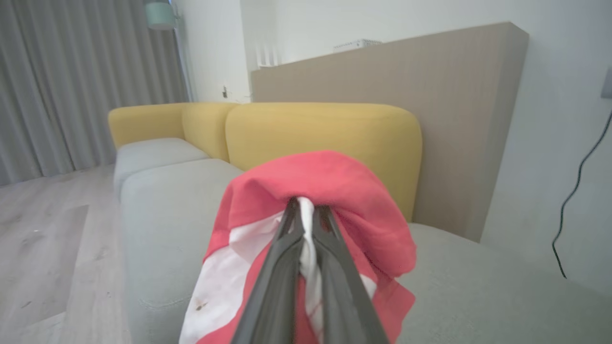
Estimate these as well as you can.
1. Could you estimate how far the surface at (435, 286) is from the camera? [meters]
It's 0.42 meters away.
2. Could you estimate how far the surface at (72, 140) is from the camera? [meters]
It's 2.57 meters away.
3. Could you estimate how far the surface at (114, 117) is from the camera? [meters]
It's 2.12 meters away.
4. Could you estimate how far the surface at (129, 13) is from the camera? [meters]
It's 2.61 meters away.
5. Could you estimate how far the surface at (160, 48) is from the camera? [meters]
It's 2.88 meters away.
